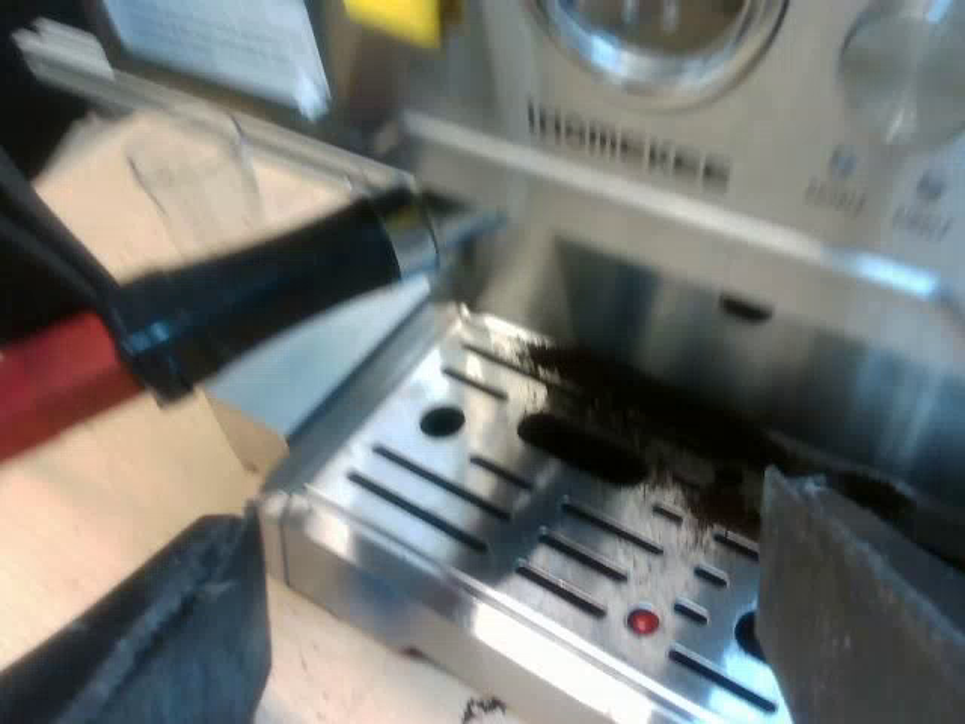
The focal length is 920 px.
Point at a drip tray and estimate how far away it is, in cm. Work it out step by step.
Pixel: (548, 554)
Edges: (481, 688), (627, 433)
Apparent size = √((627 - 481)² + (688 - 433)²) = 294 px
Physical size ≈ 11.2 cm
Distance from the camera = focal length · physical size / apparent size = 920 · 11.2 / 294 = 35.0 cm
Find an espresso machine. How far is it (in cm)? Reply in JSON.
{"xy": [631, 474], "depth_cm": 35.5}
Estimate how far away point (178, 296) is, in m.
0.247
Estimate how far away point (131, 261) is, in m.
0.564
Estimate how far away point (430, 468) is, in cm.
36.5
